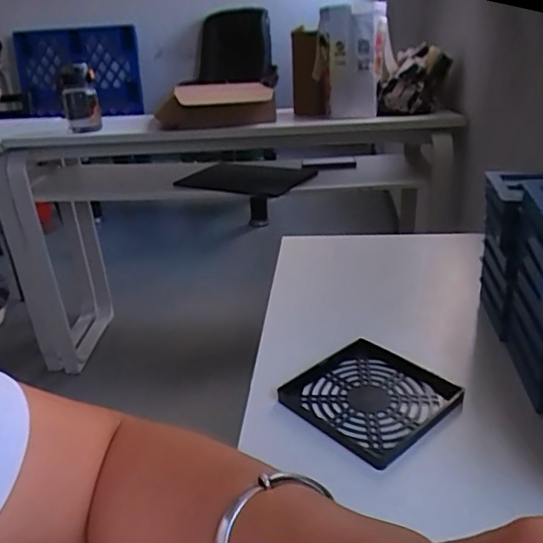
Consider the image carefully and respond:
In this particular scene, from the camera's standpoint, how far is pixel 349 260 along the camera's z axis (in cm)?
63.0

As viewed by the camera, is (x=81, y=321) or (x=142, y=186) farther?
(x=81, y=321)

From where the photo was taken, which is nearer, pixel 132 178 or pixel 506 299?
pixel 506 299

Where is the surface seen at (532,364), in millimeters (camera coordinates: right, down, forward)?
(184, 65, 373)

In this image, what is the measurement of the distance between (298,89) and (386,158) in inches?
13.50

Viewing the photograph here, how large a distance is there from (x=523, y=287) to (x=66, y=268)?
5.809 ft

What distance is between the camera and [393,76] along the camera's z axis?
1101 millimetres

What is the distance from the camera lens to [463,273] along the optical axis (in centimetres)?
54.2

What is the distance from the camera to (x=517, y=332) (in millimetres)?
420

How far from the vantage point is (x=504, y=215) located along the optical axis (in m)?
0.411

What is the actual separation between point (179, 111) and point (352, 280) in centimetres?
80.1

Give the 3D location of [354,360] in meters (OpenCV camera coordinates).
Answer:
(0.066, 0.071, 0.420)

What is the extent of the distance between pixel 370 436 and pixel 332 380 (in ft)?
0.200

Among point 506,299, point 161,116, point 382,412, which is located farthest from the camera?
point 161,116

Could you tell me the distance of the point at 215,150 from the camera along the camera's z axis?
135.8cm

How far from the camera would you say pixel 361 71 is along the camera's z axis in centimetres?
112.4

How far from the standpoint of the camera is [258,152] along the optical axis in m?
1.367

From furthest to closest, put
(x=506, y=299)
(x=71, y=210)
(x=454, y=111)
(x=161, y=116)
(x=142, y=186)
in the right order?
(x=71, y=210)
(x=142, y=186)
(x=161, y=116)
(x=454, y=111)
(x=506, y=299)

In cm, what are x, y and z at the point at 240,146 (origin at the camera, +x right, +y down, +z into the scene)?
(-8.0, -31.9, 135.3)

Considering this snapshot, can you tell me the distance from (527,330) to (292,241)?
1.071 ft

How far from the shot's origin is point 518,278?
39.7 cm

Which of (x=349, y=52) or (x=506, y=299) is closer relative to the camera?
(x=506, y=299)

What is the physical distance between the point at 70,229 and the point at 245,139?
84.6 cm
